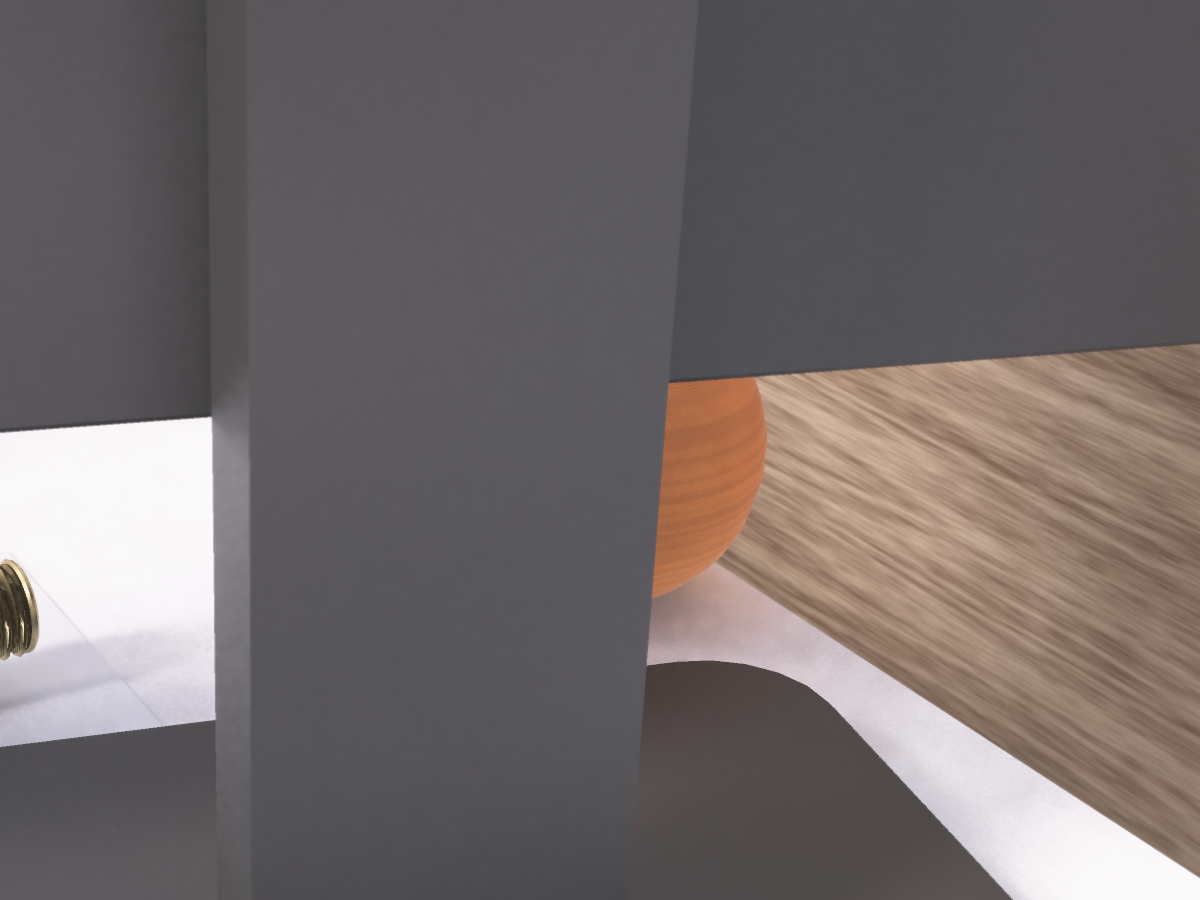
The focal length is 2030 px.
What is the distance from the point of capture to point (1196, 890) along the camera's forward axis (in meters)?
0.375

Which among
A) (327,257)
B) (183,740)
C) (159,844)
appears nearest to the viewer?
(327,257)

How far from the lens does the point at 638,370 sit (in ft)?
0.860

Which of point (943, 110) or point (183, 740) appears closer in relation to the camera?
point (943, 110)

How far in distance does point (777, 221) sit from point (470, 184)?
63 millimetres

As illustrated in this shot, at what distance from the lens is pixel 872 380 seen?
2.648 ft

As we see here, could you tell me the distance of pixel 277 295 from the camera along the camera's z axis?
0.241m

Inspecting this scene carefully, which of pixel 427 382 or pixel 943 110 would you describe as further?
pixel 943 110

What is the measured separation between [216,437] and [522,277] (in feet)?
0.160

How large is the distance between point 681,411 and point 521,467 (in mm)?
172

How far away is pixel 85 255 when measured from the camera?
258 millimetres

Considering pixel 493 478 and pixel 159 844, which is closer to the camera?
pixel 493 478

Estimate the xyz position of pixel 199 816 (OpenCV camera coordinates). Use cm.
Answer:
(-7.1, 6.5, 35.8)

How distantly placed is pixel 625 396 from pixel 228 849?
88 millimetres

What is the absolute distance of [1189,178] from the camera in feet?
1.032

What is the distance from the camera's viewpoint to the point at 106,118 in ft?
0.829

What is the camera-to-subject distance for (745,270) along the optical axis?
293mm

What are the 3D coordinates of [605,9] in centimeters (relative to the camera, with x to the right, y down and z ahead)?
(0.1, -5.3, 24.2)

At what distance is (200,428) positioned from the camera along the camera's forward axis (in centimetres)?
55.3

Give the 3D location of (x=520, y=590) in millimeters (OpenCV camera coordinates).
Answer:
(-11, 19, 268)

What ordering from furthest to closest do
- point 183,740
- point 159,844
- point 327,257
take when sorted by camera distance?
point 183,740
point 159,844
point 327,257

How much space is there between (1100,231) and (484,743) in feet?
0.406

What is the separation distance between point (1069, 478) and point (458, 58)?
20.64 inches
